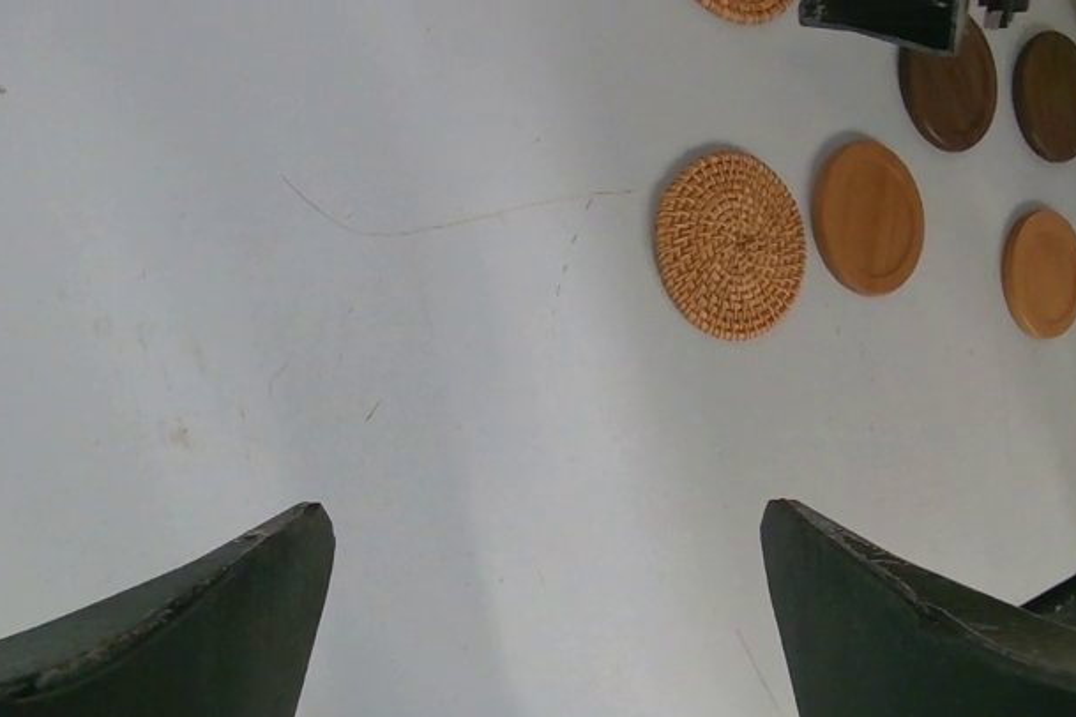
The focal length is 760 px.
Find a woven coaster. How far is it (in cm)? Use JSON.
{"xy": [730, 230], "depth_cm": 39.6}
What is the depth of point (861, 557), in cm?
10.6
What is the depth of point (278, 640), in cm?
11.9
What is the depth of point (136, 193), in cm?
27.4
